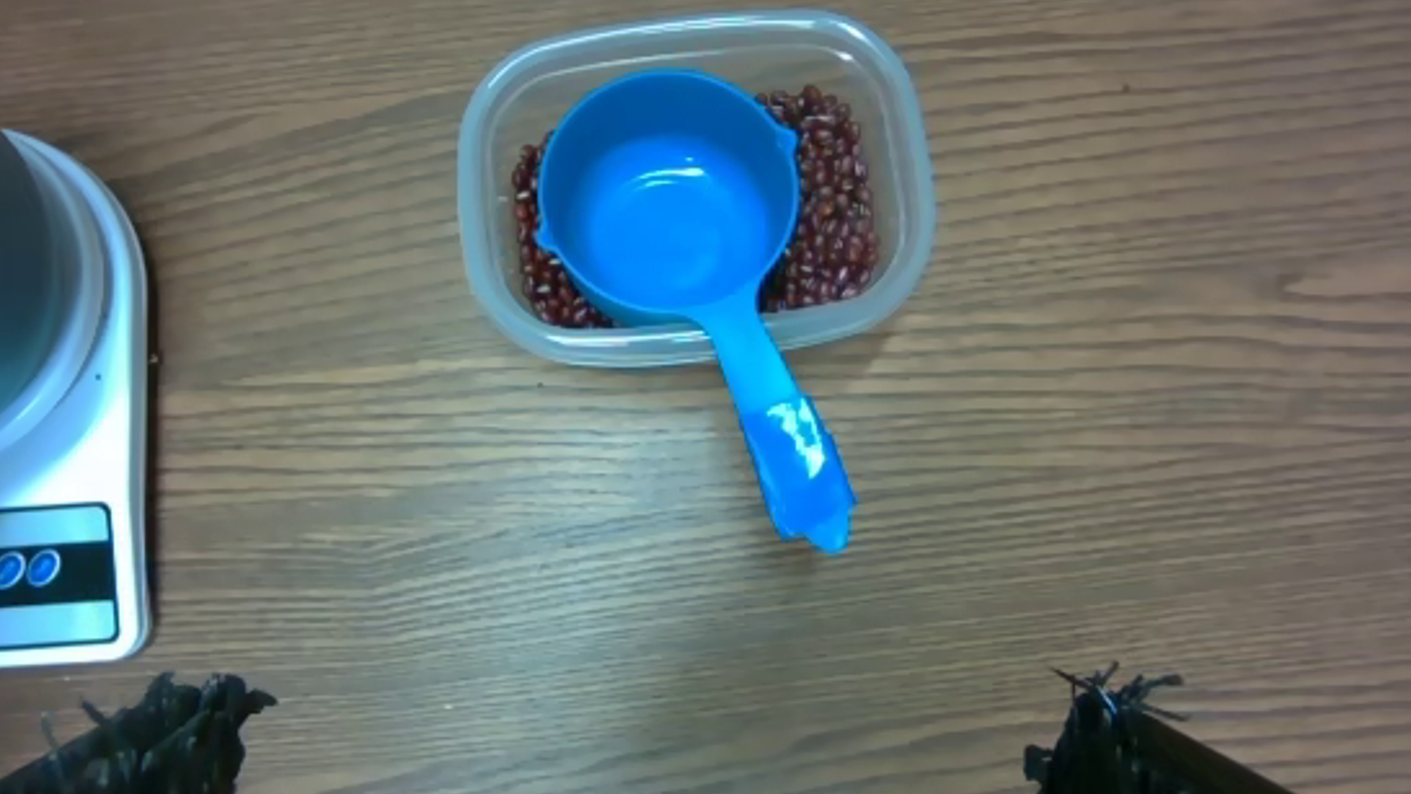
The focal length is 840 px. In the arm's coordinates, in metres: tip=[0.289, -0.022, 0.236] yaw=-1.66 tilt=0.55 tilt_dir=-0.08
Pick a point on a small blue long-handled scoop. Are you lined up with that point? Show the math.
Small blue long-handled scoop: at (675, 210)
Going straight down, the gripper lands at: (660, 583)
Gap right in the picture ≈ 0.006 m
Gap up in the picture ≈ 0.145 m
Picture right, in the arm's axes = (cos(yaw), sin(yaw)) = (cos(-1.66), sin(-1.66)) = (-0.089, -0.996)
Picture up, in the arm's axes = (-sin(yaw), cos(yaw)) = (0.996, -0.089)
Move = gap right * picture right + gap up * picture up = 0.006 * (-0.089, -0.996) + 0.145 * (0.996, -0.089) = (0.144, -0.019) m
New position = tip + move = (0.289, -0.022) + (0.144, -0.019) = (0.433, -0.041) m
Distance to move = sqrt(0.144^2 + (-0.019)^2) = 0.145 m
Lined up (within 0.02 m)? 0.145 >= 0.02, so no
